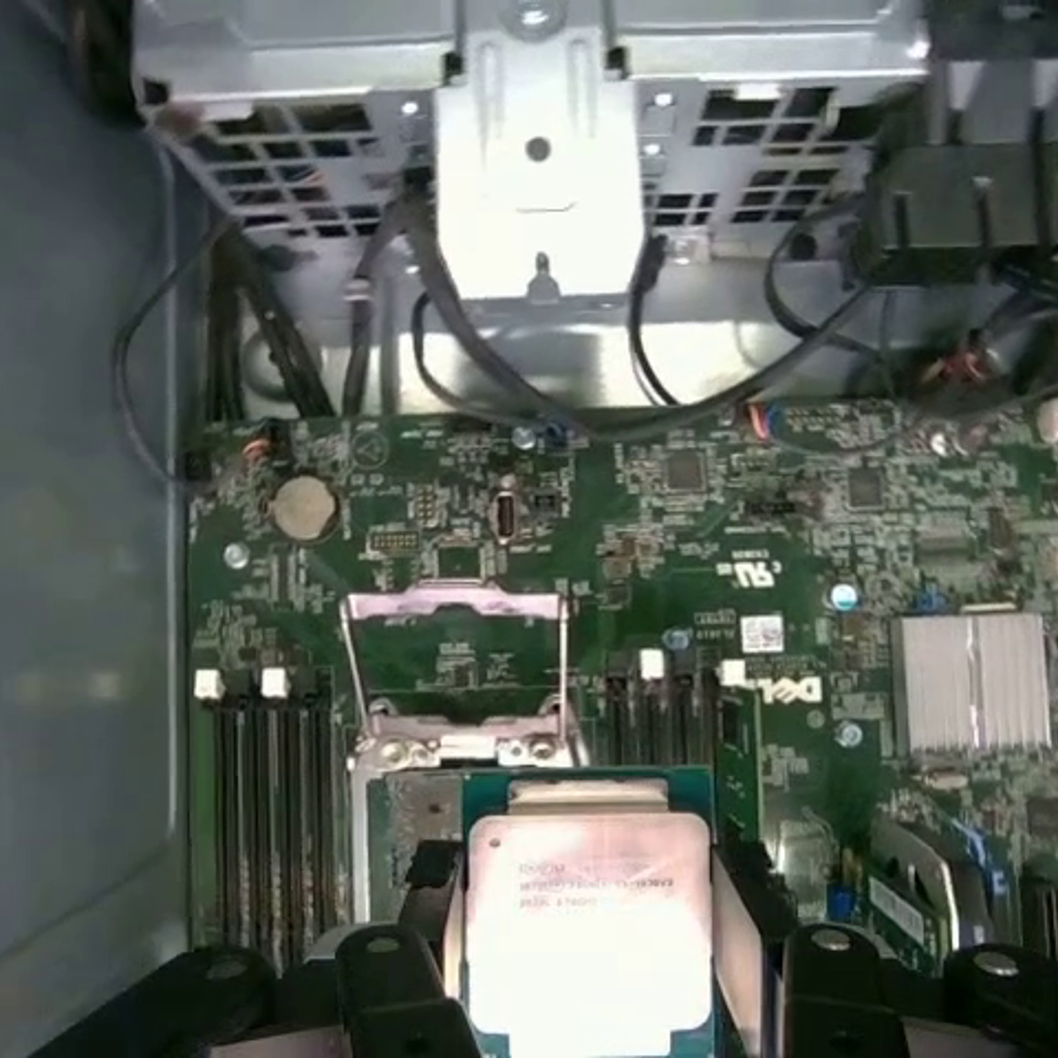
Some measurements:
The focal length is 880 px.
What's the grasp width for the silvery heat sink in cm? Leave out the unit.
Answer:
4.4
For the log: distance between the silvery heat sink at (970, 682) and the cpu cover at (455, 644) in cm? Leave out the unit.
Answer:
16.0
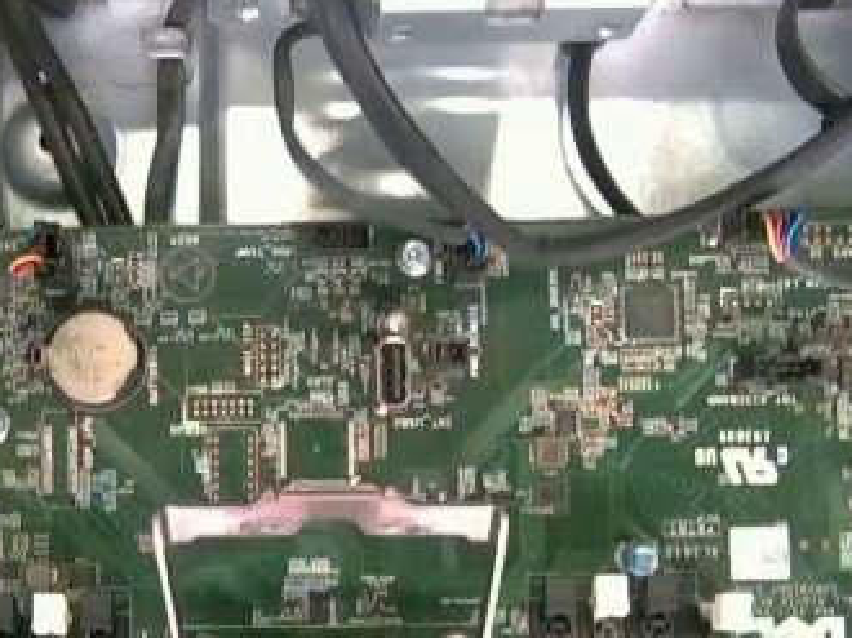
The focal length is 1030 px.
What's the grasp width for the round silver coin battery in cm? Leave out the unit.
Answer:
2.3
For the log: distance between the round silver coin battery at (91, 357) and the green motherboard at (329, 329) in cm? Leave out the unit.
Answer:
5.2
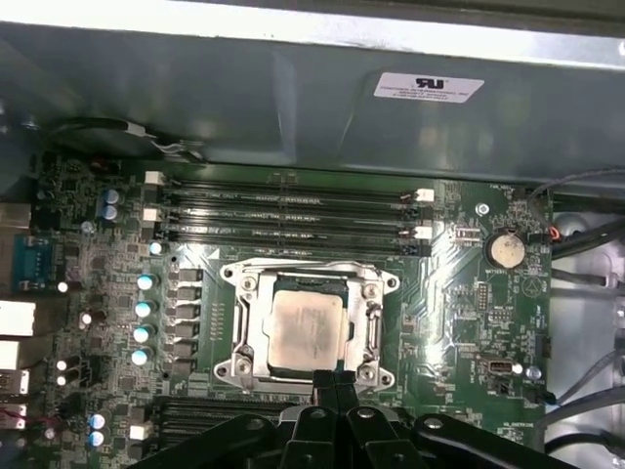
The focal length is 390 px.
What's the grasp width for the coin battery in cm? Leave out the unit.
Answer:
2.3
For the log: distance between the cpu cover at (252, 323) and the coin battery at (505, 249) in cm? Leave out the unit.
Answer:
15.0
